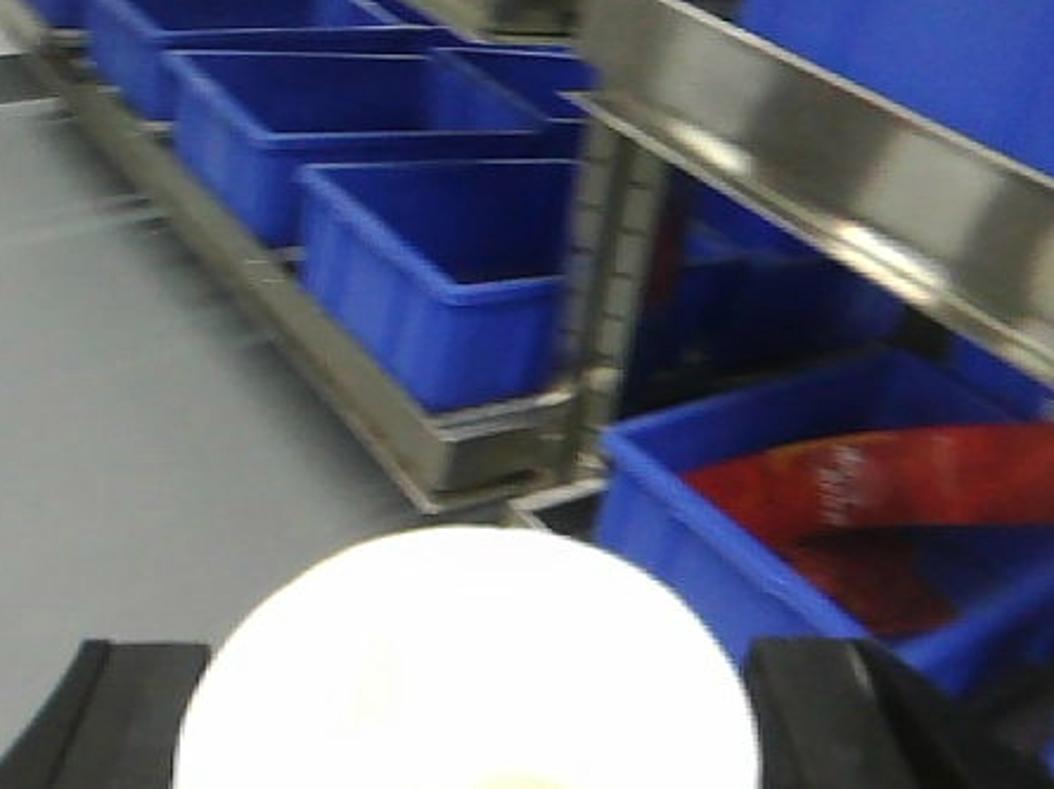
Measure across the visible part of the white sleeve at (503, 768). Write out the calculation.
Actual size ≈ 4.6 cm
Edge pixels: (174, 768), (759, 768)
Apparent size = 759 − 174 = 585 px
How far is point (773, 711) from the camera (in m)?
0.110
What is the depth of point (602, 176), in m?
1.109
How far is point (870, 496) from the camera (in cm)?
116.3
